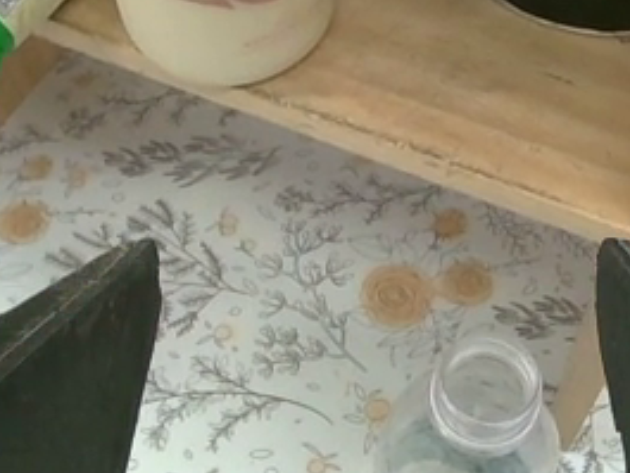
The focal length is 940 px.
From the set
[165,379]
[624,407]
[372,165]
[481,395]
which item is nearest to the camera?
[624,407]

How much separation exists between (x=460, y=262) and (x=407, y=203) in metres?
0.049

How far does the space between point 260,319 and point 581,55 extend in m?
0.255

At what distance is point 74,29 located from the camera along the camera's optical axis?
35.0 cm

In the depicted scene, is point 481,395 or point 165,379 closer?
point 481,395

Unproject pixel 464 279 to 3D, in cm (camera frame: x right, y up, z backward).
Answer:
(8.5, -2.3, -52.7)

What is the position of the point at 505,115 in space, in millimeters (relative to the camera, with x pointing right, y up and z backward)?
(66, 42, -319)

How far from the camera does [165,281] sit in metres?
0.536

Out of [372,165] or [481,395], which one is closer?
[481,395]

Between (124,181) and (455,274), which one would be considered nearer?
(455,274)

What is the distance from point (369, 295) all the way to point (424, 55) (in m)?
0.216

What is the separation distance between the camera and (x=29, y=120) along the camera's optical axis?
0.598 metres

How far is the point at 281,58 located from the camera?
0.321 meters

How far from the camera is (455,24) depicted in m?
0.339

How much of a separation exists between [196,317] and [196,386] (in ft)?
0.129

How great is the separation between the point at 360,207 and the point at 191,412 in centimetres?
15.0

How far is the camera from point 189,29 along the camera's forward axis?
11.74 inches

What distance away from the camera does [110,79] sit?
611 millimetres

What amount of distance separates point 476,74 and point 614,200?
0.067m

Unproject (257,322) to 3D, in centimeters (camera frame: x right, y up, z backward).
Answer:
(-3.0, -4.6, -52.2)

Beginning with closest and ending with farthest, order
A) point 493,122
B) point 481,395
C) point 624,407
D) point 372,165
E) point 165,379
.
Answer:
1. point 624,407
2. point 481,395
3. point 493,122
4. point 165,379
5. point 372,165

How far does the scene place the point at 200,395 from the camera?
50.3 cm

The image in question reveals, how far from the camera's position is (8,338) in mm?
104
